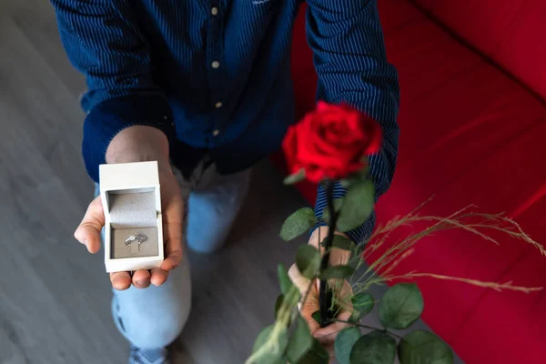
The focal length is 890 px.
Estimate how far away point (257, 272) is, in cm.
140.7
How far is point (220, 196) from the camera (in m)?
1.30
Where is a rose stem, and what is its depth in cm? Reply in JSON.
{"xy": [326, 256], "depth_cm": 70.0}
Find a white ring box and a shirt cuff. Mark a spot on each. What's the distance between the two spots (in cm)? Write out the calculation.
White ring box: at (131, 216), depth ≈ 93.3 cm
Shirt cuff: at (121, 120), depth ≈ 97.2 cm
Offset across the image ≈ 10.4 cm
Depth offset = 97.2 - 93.3 = 3.9 cm
Total distance = sqrt(offset across the image^2 + depth offset^2) = sqrt(10.4^2 + 3.9^2) = 11.1 cm
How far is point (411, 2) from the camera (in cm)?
143.2
